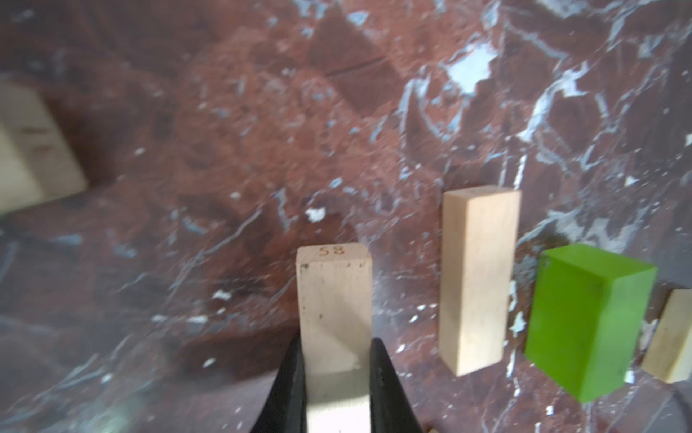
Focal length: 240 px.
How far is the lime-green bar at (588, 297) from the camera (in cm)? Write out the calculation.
Physical size ≈ 6.5 cm
Edges: (562, 386), (603, 250)
Size in pixels = √((603 - 562)² + (386 - 250)²) = 142 px
Depth = focal length · physical size / size in pixels = 240 · 6.5 / 142 = 11.0 cm
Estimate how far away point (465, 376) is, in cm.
13.0
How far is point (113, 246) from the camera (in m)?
0.073
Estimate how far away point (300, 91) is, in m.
0.078
